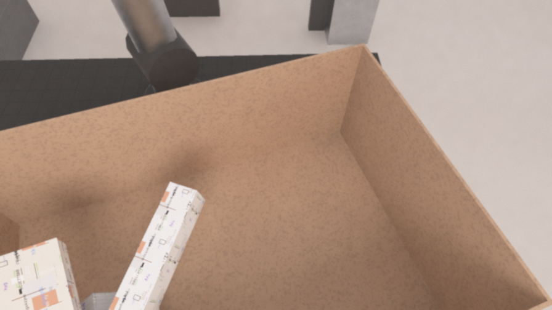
The z-distance from the camera to the surface at column 381, row 58 is 2142mm.
Of the surface at column 269, row 163 and the surface at column 98, row 270, the lower depth value goes to the surface at column 98, row 270.
The range from the camera to the surface at column 148, row 111 is 521mm.
The distance between the lens and the surface at column 317, row 229 is 634mm.
The image puts the surface at column 105, row 211 at a depth of 643mm.
As the crow flies, the surface at column 98, row 270 to the surface at column 411, row 245 is 496mm.
The range from the camera to the surface at column 411, row 245 is 597mm.
